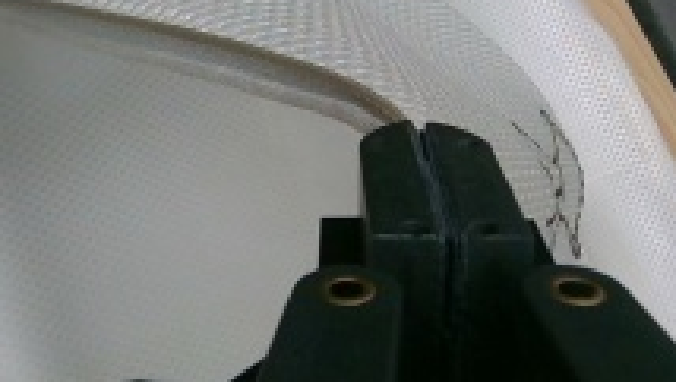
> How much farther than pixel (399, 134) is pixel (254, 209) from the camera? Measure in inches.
About 7.1 inches.
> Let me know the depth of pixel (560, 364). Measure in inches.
About 2.5 inches.
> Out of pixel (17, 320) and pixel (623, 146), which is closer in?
Pixel (17, 320).
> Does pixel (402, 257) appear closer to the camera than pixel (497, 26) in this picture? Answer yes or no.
Yes.
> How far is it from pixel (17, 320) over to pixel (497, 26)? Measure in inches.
About 11.4 inches.
